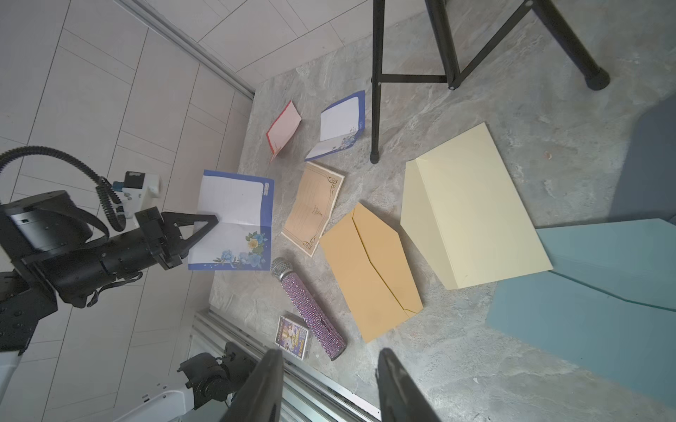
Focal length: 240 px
Align with the microphone at (311, 310): left or right? Answer in JSON.
=> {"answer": "left"}
How far past the fingertips, in the pointing direction, is the microphone at (311, 310), in cm? Answer in JSON.
=> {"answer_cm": 29}
